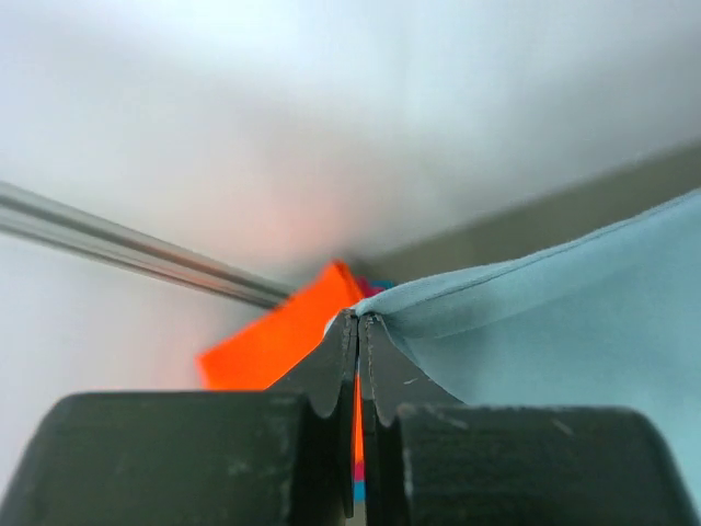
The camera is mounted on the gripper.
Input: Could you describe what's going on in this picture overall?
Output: A dark two-fingered gripper is pinching the edge of a piece of light blue-green fabric. Behind it are a bright orange item, pale blurry surfaces and a silvery metal strip. Small bits of pink and blue also show near the fingertips.
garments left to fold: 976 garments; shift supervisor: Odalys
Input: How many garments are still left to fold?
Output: 976 garments
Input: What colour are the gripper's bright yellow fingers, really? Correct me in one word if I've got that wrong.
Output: Black
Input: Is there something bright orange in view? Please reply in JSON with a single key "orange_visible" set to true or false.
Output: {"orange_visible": true}
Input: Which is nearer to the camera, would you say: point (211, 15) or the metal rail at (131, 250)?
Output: point (211, 15)
